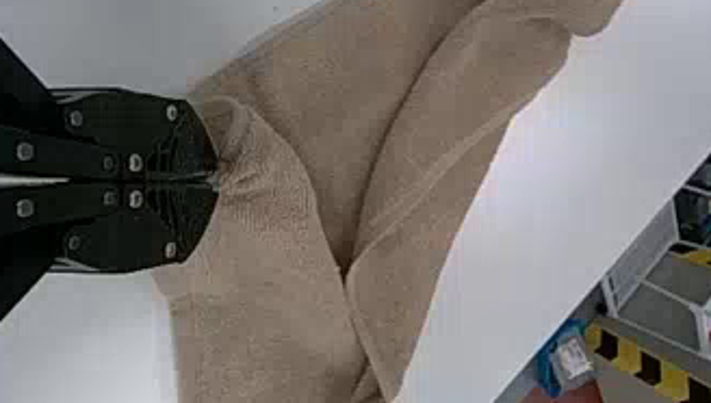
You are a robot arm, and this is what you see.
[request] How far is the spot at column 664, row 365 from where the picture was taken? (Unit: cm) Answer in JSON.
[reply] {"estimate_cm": 191.0}
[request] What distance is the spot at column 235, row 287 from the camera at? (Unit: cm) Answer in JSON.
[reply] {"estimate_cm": 31.0}
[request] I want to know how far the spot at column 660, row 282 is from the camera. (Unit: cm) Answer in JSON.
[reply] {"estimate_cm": 217.5}
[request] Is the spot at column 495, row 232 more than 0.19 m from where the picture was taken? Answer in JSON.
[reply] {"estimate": true}
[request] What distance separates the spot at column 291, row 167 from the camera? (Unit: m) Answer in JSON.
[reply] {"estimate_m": 0.283}
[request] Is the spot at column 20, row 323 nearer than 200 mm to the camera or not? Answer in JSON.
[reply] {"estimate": false}
